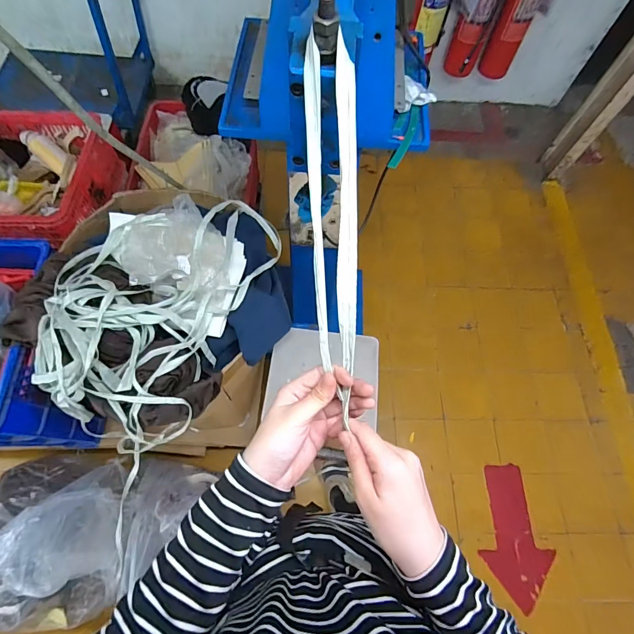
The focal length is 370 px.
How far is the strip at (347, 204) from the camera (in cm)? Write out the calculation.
Endpoints: (339, 27), (347, 429)
Actual span ≈ 35.7 cm
Span in pixels = √((347 - 339)² + (429 - 27)²) = 402 px
Depth = focal length × actual span / span in pixels = 370 × 35.7 / 402 = 32.9 cm
